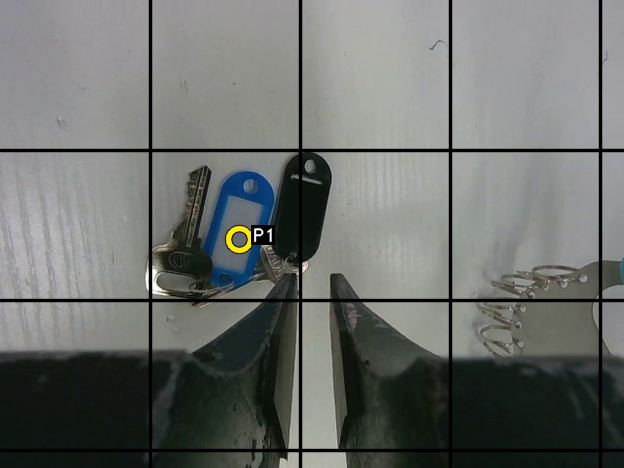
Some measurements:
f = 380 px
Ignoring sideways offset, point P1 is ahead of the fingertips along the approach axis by 1.8 cm.
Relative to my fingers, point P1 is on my left.
